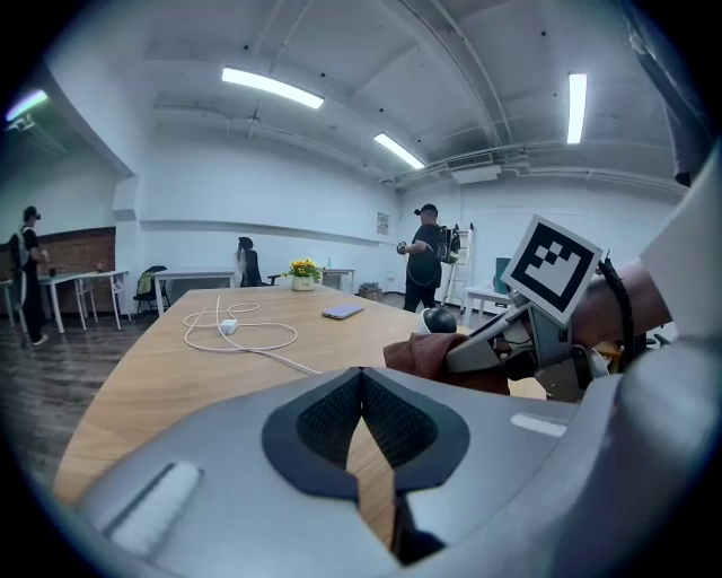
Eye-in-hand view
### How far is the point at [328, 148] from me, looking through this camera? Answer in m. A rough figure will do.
2.6

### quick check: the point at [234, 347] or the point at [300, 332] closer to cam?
point at [234, 347]

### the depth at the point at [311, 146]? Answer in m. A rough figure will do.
2.6

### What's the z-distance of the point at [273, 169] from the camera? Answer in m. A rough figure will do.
2.5

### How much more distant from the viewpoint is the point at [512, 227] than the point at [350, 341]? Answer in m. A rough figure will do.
2.3

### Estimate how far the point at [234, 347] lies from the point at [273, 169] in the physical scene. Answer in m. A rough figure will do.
3.3

